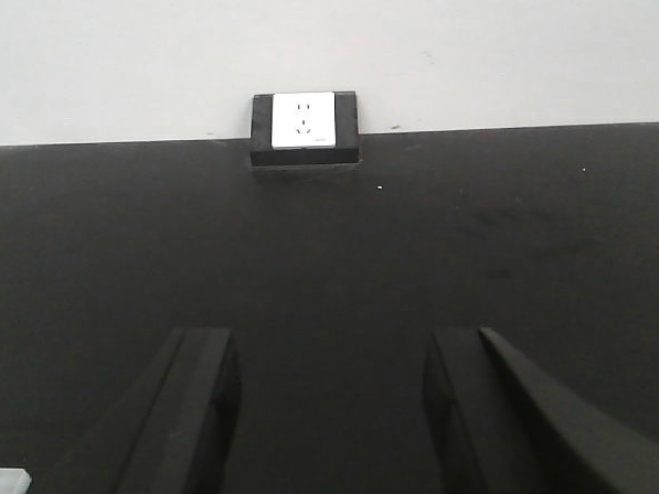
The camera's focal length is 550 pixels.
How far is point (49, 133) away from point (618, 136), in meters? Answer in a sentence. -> Between point (49, 133) and point (618, 136), the distance is 0.814 m.
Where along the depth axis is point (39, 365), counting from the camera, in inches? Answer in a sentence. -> The range from the camera to point (39, 365) is 18.8 in.
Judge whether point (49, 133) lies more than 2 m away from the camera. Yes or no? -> no
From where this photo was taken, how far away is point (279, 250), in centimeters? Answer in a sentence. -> Point (279, 250) sits 58.7 cm from the camera.
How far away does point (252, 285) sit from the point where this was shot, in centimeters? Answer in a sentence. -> The distance between the lens and point (252, 285) is 54.6 cm.
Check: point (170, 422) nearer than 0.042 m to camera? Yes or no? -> no
